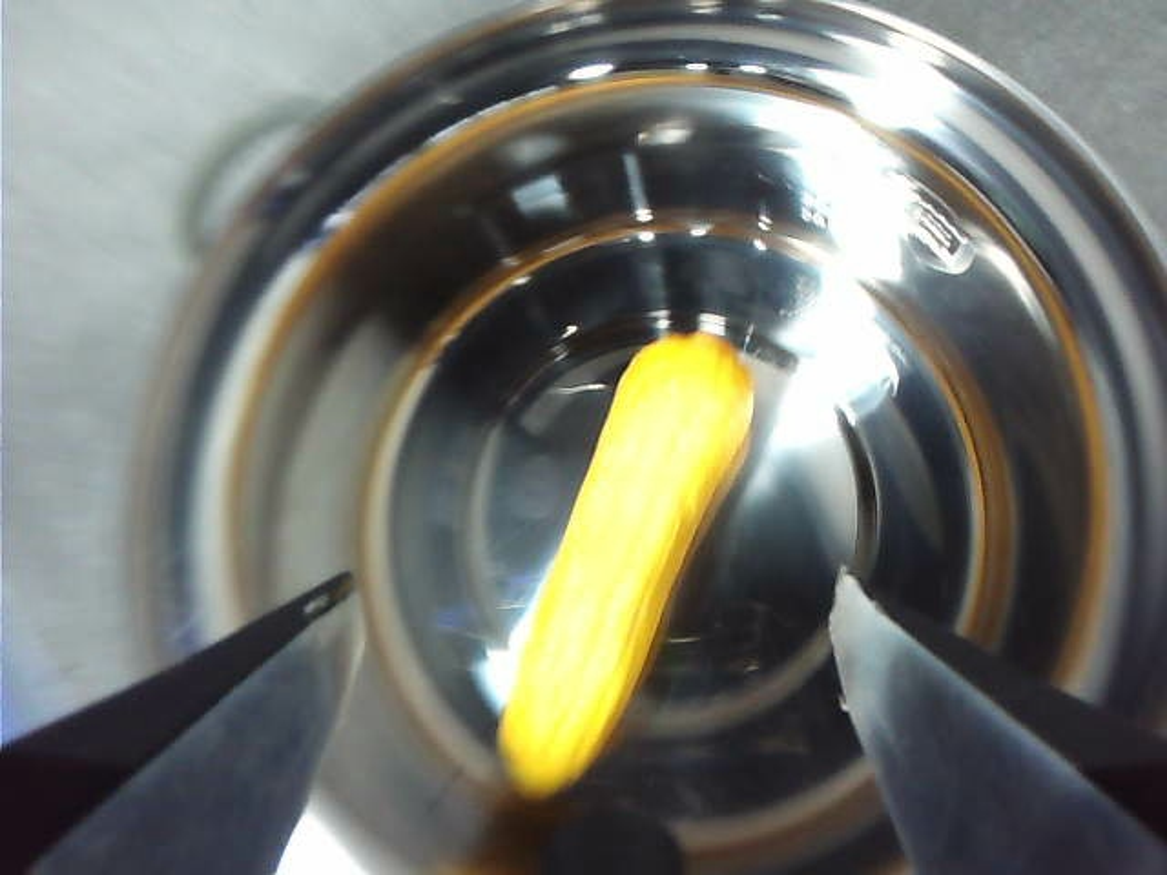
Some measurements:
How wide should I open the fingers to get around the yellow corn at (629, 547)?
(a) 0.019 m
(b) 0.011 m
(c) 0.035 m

c

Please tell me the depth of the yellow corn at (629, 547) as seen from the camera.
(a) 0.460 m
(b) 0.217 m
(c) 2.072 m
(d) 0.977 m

b

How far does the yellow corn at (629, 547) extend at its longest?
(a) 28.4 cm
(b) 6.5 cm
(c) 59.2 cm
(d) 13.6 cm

d

